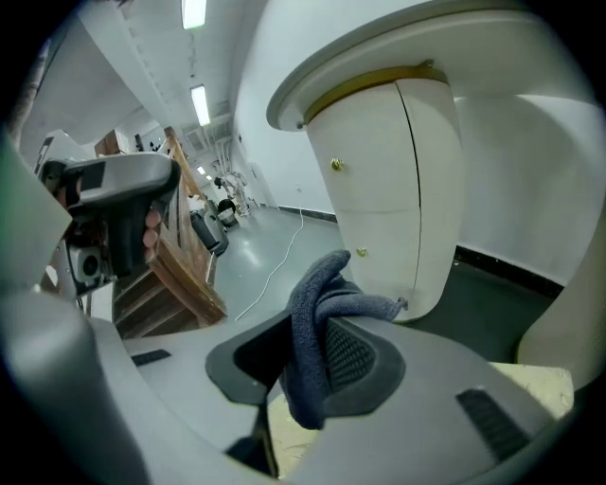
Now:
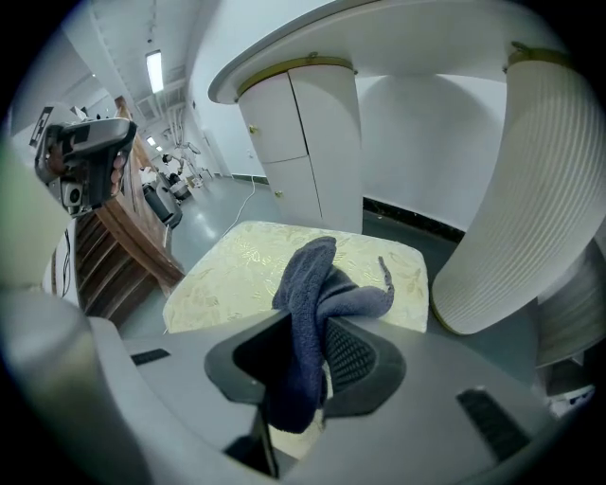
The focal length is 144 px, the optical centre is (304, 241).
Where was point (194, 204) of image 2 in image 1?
[240, 232]
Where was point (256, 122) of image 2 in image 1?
[341, 155]
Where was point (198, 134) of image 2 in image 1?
[245, 167]
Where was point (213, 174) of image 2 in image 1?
[259, 204]
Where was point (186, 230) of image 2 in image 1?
[230, 259]
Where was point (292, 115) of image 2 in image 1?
[406, 147]
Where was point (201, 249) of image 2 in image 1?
[245, 287]
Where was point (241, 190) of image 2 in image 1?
[289, 223]
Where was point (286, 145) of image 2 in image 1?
[390, 191]
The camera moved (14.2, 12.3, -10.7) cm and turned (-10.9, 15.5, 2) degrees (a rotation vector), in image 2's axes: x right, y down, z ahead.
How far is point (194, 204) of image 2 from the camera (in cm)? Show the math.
In image 1: (240, 232)
Lens distortion: too large to triangulate
Estimated depth ~ 208.1 cm
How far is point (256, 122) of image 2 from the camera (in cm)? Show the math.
In image 1: (341, 155)
Lens distortion: too large to triangulate
Estimated depth ~ 32.8 cm
